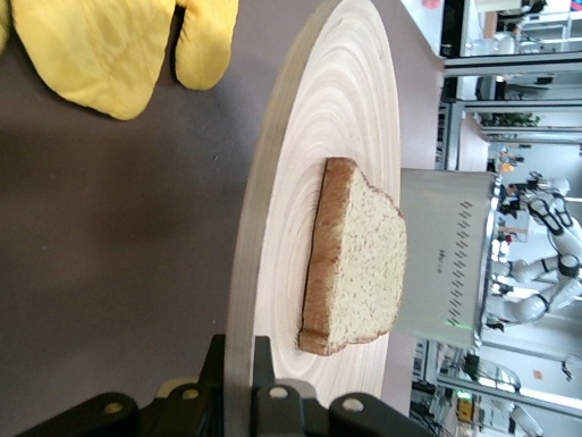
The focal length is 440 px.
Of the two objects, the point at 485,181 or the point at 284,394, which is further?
the point at 485,181

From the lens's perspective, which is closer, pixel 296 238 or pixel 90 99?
pixel 90 99

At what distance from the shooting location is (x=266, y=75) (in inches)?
14.29

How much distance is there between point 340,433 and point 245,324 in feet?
0.121

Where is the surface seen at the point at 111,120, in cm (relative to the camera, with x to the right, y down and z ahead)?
(-9.4, -5.1, 22.5)

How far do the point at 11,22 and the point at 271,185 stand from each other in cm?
13.2

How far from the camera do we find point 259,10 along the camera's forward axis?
344mm

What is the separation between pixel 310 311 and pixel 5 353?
0.148 metres

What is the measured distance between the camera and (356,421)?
0.349 feet

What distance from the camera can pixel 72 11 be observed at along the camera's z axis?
0.556 ft

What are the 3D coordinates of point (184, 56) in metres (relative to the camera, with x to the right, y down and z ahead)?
(-0.063, -0.095, 0.252)

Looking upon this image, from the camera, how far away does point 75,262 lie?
0.699 ft

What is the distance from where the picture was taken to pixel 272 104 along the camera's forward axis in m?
0.142

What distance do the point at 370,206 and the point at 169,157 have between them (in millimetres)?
132

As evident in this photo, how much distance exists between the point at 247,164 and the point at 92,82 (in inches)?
6.83

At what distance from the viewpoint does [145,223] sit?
0.254 m

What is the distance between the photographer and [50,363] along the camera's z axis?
0.206 metres

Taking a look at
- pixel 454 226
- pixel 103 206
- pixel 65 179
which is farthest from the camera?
pixel 454 226

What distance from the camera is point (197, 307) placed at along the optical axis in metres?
0.307

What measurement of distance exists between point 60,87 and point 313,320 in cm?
16.9

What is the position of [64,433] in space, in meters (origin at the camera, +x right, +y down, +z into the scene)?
(-0.052, 0.049, 0.098)

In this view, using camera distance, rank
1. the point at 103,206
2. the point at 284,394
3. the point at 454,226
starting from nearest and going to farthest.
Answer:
1. the point at 284,394
2. the point at 103,206
3. the point at 454,226

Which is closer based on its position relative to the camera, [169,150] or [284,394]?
[284,394]
